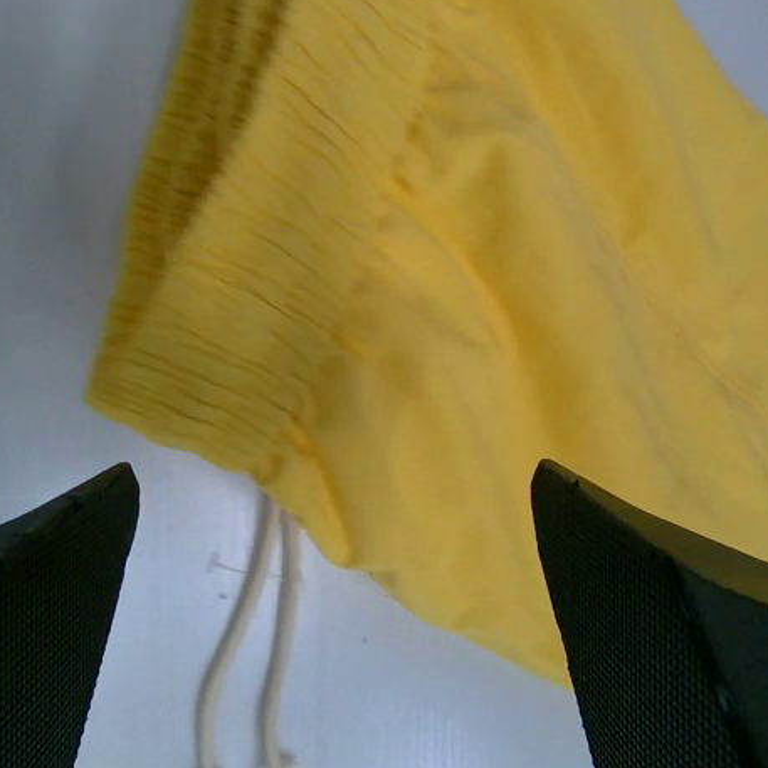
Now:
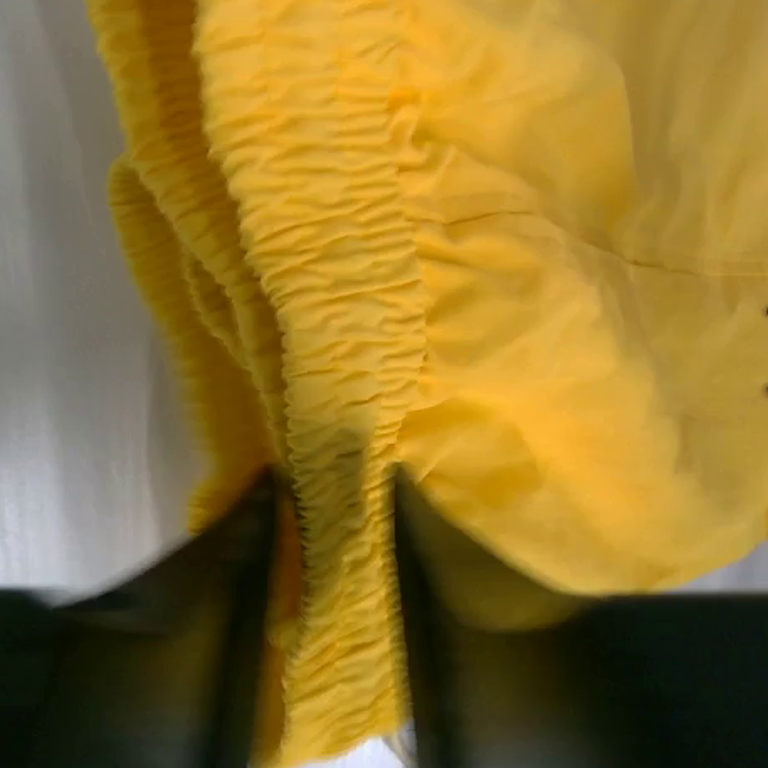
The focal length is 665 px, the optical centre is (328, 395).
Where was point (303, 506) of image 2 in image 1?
moved
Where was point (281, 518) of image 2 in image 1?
moved
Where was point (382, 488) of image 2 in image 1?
moved
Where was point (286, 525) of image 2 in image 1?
moved
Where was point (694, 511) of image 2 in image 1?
hidden
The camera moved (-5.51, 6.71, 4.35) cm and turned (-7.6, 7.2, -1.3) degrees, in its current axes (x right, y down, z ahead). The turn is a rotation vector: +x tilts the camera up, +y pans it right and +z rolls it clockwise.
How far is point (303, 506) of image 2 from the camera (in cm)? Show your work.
In image 1: it moved, so can't triangulate
Estimated depth: about 12.1 cm
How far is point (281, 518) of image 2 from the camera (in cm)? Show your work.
In image 1: it moved, so can't triangulate
Estimated depth: about 12.0 cm
